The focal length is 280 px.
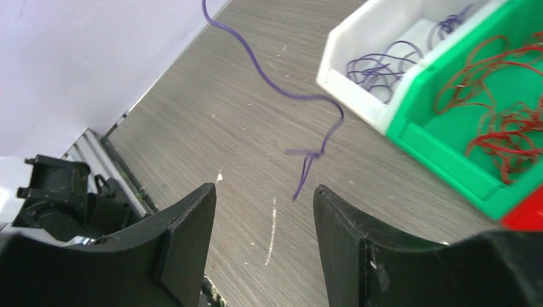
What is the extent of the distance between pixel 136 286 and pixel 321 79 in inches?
13.13

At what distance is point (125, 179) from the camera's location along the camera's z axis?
492 millimetres

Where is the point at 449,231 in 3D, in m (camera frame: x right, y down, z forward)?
(0.166, 0.069, 0.251)

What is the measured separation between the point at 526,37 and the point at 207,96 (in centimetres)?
42.8

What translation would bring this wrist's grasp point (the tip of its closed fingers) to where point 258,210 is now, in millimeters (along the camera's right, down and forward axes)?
(-9, 49, 198)

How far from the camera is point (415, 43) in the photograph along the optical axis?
0.35m

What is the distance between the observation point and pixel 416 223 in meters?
0.27

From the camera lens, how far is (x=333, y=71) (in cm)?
33.8

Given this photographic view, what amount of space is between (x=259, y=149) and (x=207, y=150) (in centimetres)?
9.2

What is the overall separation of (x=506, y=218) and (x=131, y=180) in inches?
19.84

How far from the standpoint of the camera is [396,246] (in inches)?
2.57

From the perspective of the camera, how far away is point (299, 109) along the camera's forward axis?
1.286ft

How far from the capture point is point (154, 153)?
490mm

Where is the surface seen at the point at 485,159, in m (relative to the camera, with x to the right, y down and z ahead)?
(0.206, 0.002, 0.259)

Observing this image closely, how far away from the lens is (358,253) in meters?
0.08

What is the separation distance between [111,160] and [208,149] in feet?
0.78

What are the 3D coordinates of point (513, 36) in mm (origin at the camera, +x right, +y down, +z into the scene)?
(236, -115, 263)

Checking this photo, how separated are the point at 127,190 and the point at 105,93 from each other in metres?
0.28

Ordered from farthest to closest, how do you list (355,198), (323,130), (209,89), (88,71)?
1. (88,71)
2. (209,89)
3. (323,130)
4. (355,198)

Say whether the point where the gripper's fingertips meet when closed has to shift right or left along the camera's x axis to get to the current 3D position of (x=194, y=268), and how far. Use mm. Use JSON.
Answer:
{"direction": "left", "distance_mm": 26}

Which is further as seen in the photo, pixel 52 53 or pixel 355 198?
pixel 52 53

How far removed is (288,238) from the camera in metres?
0.31

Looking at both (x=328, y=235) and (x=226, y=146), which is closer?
(x=328, y=235)

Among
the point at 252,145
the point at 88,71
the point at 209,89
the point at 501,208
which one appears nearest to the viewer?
the point at 501,208

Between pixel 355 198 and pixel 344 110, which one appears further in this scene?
pixel 344 110

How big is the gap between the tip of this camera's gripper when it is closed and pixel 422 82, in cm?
18.9

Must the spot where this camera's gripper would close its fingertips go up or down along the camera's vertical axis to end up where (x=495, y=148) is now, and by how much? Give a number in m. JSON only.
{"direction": "up", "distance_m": 0.026}
